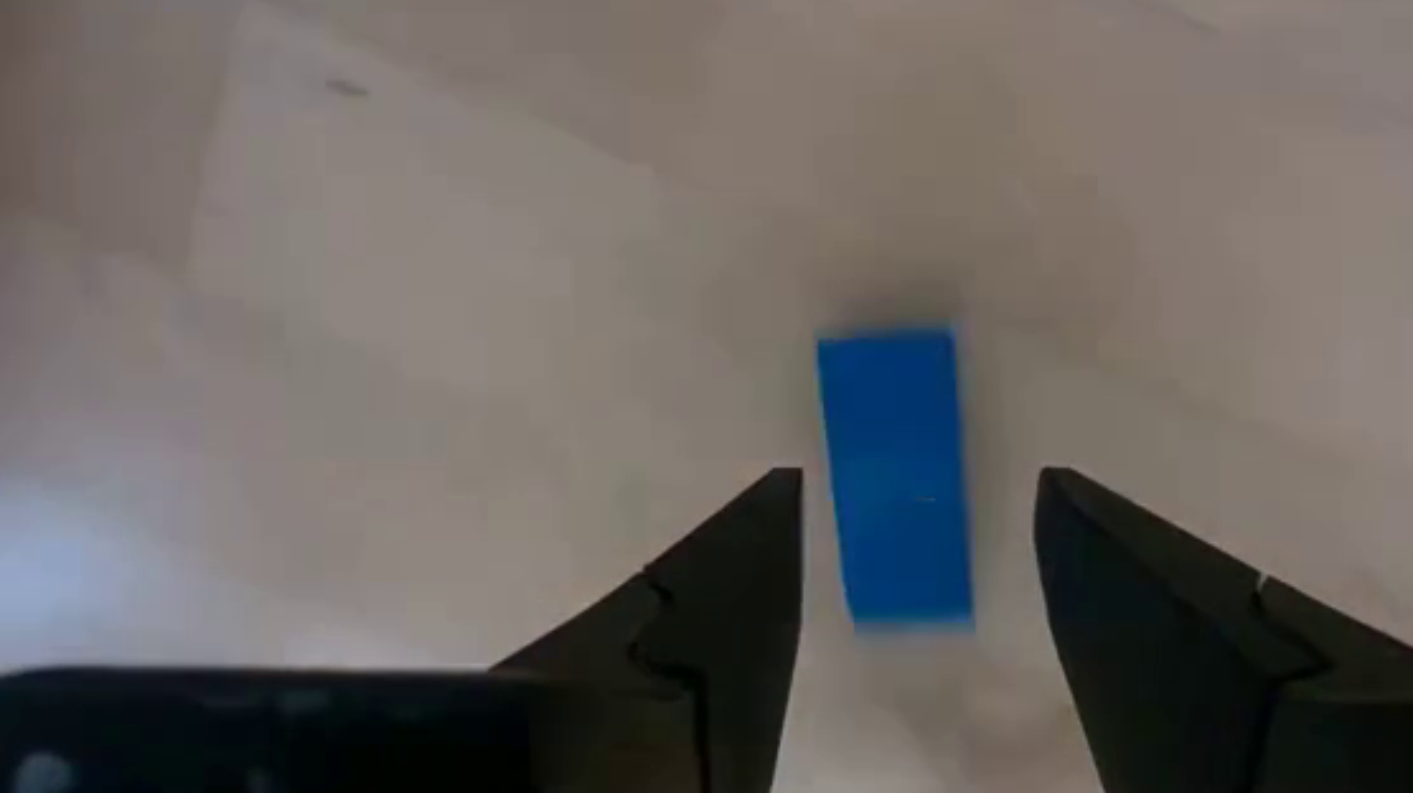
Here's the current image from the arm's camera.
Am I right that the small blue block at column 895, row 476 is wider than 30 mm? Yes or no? No
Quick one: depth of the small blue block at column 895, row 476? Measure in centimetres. Maybe 12.0 cm.
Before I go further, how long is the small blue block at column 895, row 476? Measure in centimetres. About 4.5 cm.
